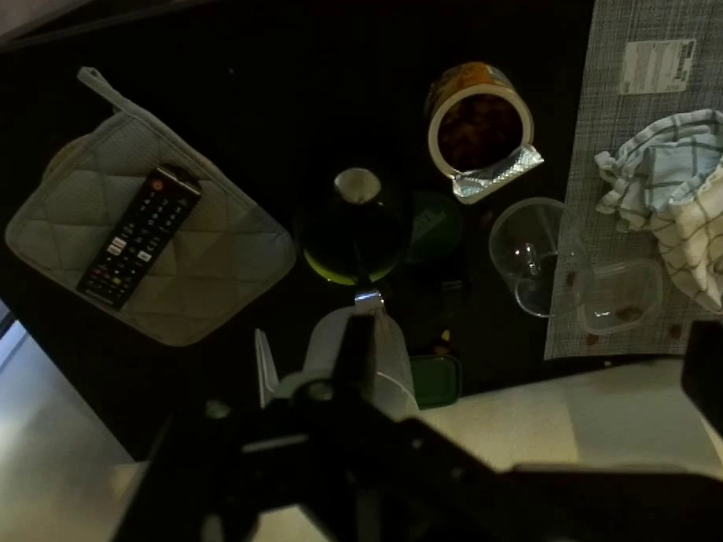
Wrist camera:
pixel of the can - (453,85)
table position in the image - (266,85)
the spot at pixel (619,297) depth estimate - 60.3 cm.
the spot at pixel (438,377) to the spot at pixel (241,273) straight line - 25.1 cm.
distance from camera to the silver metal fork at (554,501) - No silver metal fork visible.
